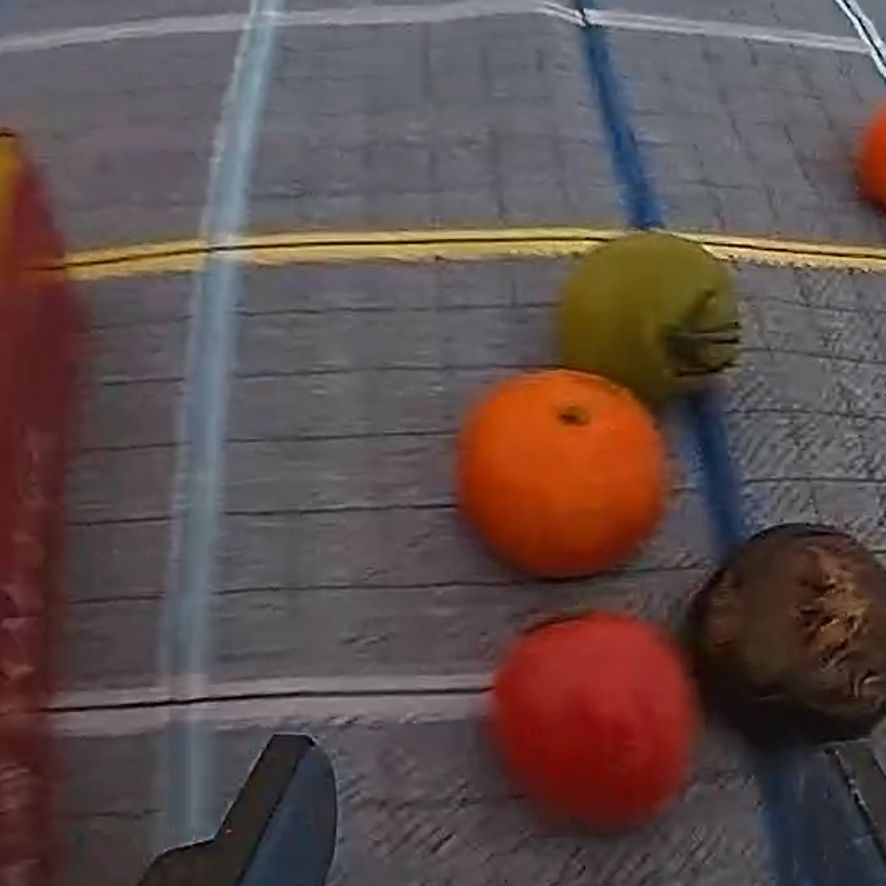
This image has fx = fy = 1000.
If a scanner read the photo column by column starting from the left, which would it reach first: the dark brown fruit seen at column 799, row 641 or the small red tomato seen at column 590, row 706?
the small red tomato
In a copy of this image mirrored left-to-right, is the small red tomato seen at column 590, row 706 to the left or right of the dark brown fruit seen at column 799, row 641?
right
